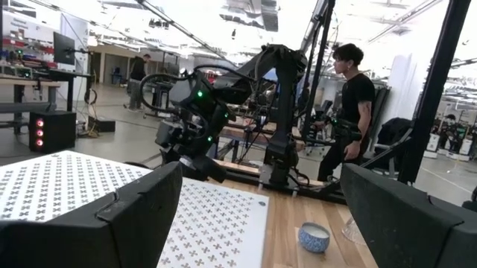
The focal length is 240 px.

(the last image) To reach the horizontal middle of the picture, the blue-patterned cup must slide left.
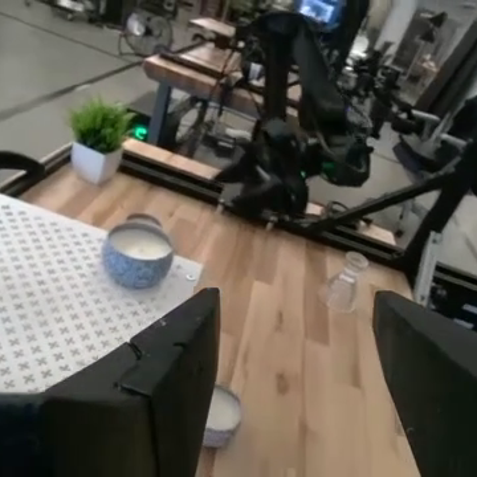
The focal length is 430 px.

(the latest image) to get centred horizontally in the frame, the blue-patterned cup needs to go right.
